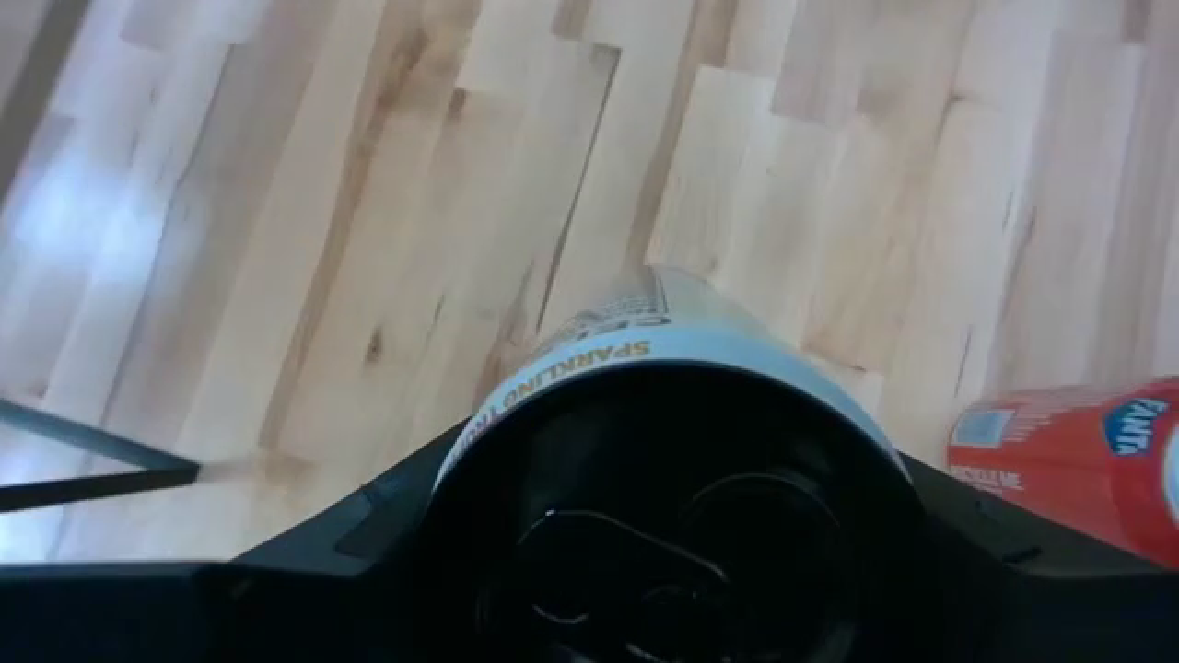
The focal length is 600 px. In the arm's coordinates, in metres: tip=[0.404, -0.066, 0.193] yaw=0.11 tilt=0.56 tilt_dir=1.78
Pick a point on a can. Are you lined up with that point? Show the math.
Can: at (673, 518)
Spot straight below the gripper: (650, 440)
Gap right in the image: about 0.001 m
Gap up in the image: about -0.010 m
Image right, in the arm's axes = (cos(yaw), sin(yaw)) = (cos(0.11), sin(0.11)) = (0.994, 0.110)
Image up, in the arm's axes = (-sin(yaw), cos(yaw)) = (-0.110, 0.994)
Move = gap right * image right + gap up * image up = 0.001 * (0.994, 0.110) + (-0.010) * (-0.110, 0.994) = (0.002, -0.010) m
New position = tip + move = (0.404, -0.066) + (0.002, -0.010) = (0.406, -0.076) m
Length of the move = sqrt(0.002^2 + (-0.010)^2) = 0.010 m
Lined up (within 0.02 m)? 0.010 < 0.02, so yes
